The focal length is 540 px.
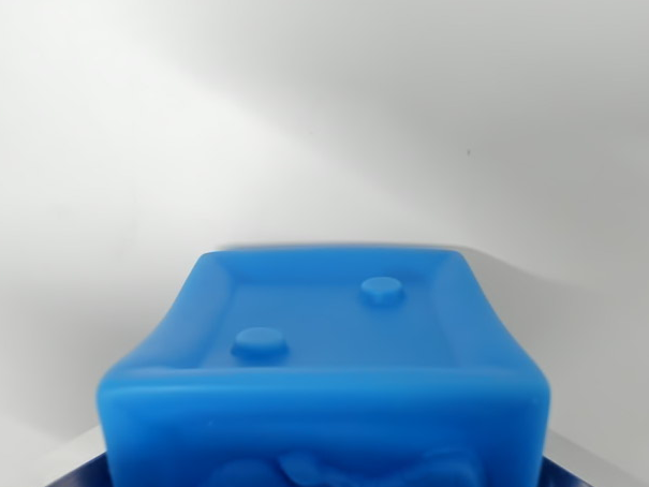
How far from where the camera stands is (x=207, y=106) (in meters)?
0.110

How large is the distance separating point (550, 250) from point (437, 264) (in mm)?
28

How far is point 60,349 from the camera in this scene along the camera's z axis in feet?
0.414

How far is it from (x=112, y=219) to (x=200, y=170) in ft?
0.073

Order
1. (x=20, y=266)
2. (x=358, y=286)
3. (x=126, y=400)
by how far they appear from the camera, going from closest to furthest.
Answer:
1. (x=126, y=400)
2. (x=358, y=286)
3. (x=20, y=266)

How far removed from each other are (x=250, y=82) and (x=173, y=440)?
2.71 inches

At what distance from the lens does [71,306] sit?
4.86 inches

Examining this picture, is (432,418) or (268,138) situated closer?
(432,418)

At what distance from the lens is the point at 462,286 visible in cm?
9.8

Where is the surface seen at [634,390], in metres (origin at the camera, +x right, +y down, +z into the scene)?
(0.071, 0.034, 0.124)

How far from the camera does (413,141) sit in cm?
11.1

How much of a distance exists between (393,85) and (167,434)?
75mm

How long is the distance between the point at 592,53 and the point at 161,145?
8.7 centimetres

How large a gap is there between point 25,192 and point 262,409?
7.9 centimetres

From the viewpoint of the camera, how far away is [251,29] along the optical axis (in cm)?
10.6

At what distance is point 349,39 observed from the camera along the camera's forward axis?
106 mm

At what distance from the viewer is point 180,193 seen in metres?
0.115

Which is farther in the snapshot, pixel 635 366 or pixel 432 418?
pixel 635 366

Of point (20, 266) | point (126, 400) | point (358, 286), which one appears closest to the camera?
point (126, 400)

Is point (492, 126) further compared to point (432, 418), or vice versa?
point (492, 126)

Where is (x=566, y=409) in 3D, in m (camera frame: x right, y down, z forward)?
(0.057, 0.039, 0.126)

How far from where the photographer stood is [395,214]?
115 millimetres

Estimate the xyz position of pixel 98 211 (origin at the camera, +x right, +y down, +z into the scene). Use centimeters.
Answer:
(-4.8, -0.7, 11.7)
